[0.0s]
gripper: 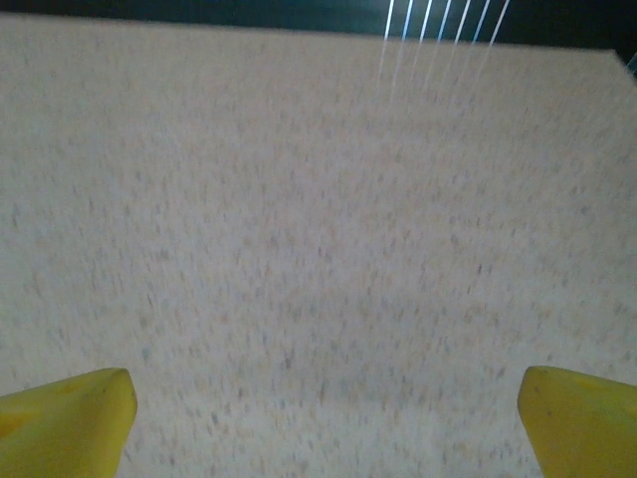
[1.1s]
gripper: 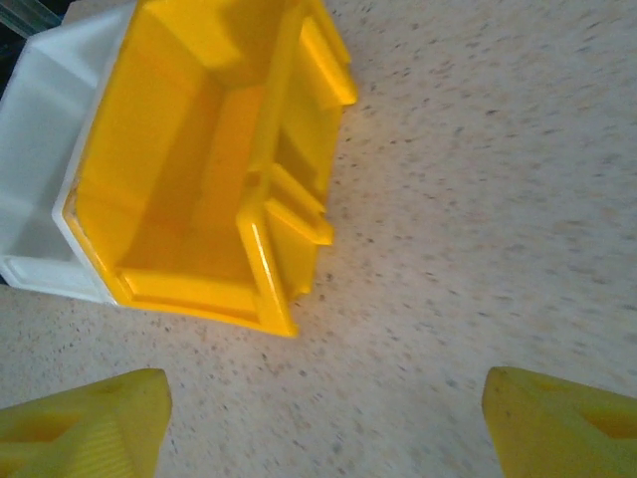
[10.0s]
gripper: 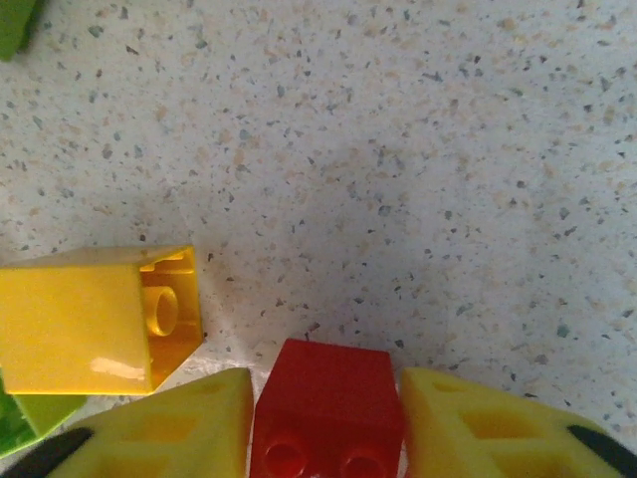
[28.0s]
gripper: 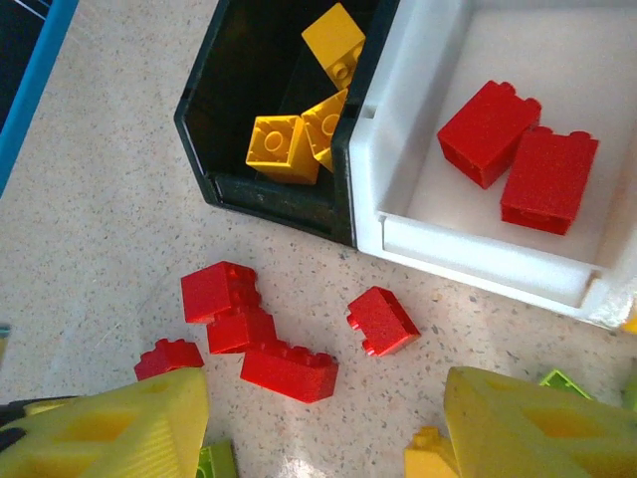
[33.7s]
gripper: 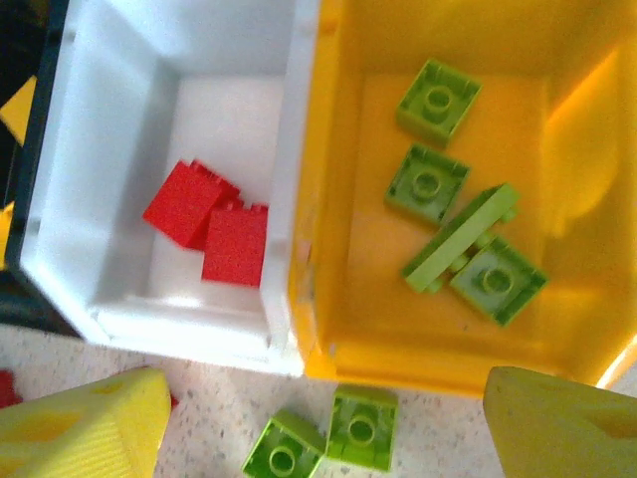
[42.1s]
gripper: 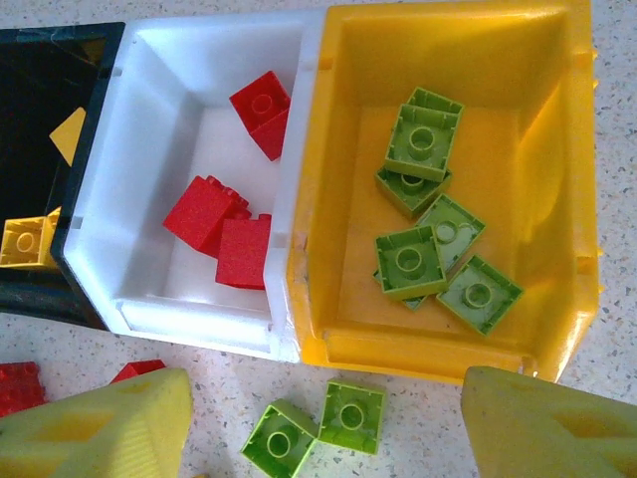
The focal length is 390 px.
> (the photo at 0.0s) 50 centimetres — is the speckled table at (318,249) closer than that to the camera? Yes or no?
yes
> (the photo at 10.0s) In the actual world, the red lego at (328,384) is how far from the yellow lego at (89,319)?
6 centimetres
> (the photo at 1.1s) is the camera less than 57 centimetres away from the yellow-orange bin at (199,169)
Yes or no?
yes
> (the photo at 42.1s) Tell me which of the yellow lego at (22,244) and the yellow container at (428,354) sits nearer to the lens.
The yellow container is closest.
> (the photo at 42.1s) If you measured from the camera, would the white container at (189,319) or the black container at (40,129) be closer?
The white container, it seems.
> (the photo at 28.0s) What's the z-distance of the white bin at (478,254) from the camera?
The camera is 18 centimetres from the white bin at (478,254).
